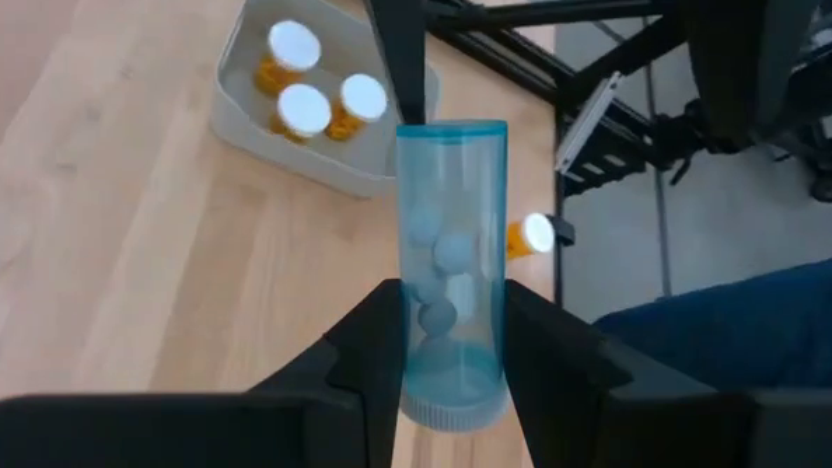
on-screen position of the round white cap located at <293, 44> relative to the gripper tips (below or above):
above
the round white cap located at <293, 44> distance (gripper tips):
35 cm
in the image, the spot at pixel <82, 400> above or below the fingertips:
below
